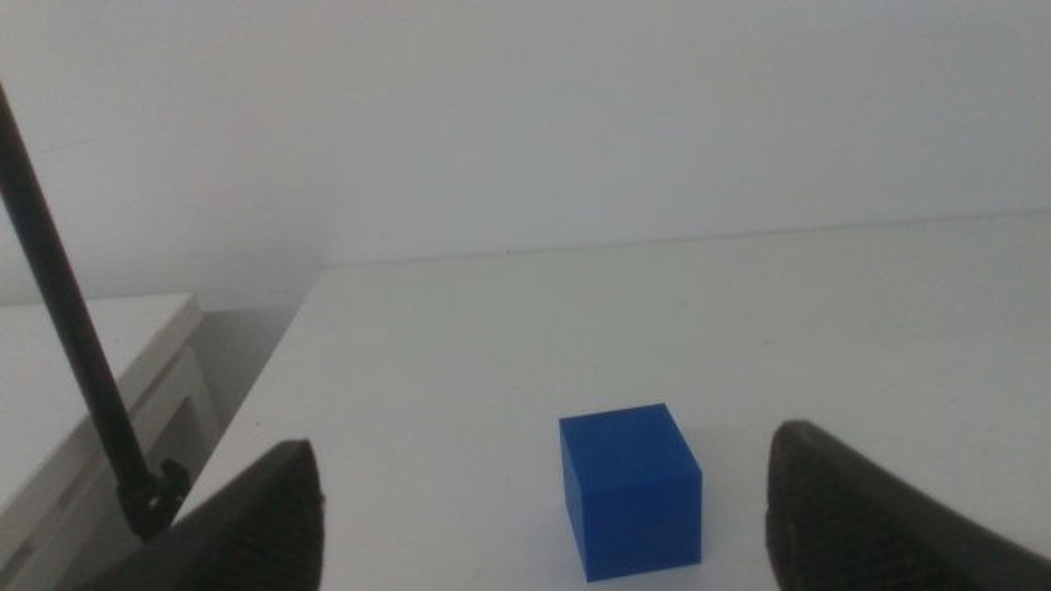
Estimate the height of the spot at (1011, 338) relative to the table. 0.0 inches
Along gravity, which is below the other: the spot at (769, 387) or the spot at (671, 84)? The spot at (769, 387)
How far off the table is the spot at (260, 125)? 5.2 inches
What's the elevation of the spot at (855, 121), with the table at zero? 3.6 inches
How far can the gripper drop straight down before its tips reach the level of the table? 6.8 inches
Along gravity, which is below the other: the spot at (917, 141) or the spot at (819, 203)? The spot at (819, 203)
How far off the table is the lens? 9.9 inches
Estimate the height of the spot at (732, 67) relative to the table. 5.6 inches
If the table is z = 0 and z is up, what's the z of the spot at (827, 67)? 5.3 inches
